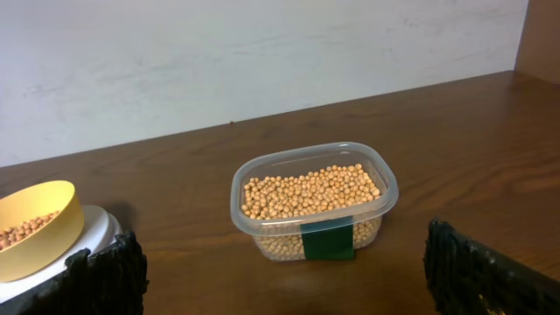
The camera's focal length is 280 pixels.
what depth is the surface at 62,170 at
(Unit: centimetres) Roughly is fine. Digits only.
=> 57
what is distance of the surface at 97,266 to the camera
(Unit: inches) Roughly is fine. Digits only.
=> 3
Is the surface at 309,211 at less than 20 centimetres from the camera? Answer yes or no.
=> No.
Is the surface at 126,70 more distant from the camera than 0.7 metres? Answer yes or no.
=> No.
